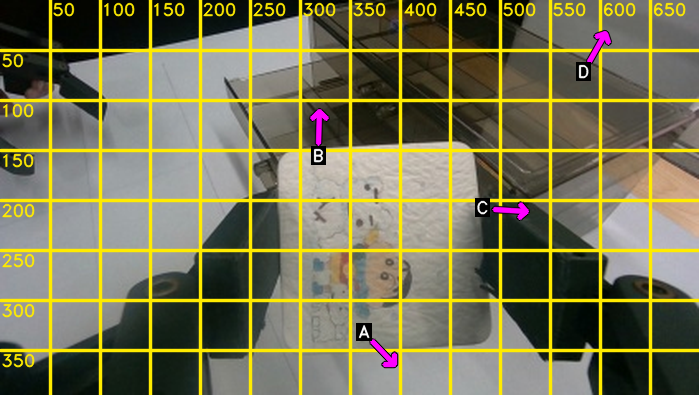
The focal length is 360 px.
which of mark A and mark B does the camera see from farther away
mark B
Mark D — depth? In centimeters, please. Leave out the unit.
134.1
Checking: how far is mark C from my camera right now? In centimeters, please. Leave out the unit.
8.0
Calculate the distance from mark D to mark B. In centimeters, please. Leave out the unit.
153.6
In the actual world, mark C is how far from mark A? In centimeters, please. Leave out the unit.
15.5
